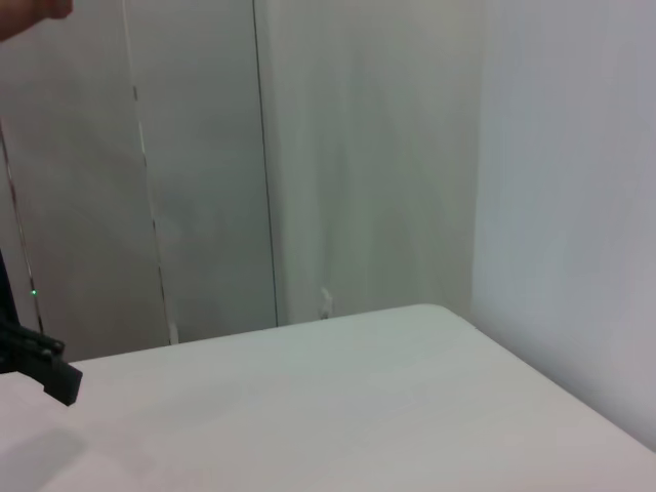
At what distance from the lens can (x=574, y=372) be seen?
597 mm

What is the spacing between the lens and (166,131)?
1.77m

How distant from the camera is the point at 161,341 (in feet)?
6.50

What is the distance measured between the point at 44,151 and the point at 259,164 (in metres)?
0.59

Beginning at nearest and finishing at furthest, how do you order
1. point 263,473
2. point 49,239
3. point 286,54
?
point 263,473
point 286,54
point 49,239

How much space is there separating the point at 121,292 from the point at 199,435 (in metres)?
1.48

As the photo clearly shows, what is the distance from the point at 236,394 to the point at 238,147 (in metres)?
1.32

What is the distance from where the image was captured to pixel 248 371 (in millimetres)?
621

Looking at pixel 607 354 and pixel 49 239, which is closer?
pixel 607 354

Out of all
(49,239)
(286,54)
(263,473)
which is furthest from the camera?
(49,239)

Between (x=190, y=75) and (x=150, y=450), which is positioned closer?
(x=150, y=450)

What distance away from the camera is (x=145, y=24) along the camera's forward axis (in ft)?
5.46

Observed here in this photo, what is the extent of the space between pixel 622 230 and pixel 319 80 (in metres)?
0.83

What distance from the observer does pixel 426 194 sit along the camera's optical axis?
2.765ft

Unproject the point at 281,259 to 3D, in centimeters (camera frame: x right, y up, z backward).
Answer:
(-16.0, -3.6, -184.4)

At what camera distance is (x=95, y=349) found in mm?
1945

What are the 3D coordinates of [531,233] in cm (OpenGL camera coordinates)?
(19.9, 1.5, -63.0)

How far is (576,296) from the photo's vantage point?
0.58 m

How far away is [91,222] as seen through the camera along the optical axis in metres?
1.82

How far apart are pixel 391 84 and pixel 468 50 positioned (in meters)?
0.22

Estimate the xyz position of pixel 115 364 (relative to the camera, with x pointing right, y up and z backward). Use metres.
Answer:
(-0.224, -0.119, -0.638)

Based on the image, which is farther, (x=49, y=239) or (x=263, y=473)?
(x=49, y=239)

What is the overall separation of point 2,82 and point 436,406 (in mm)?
1575
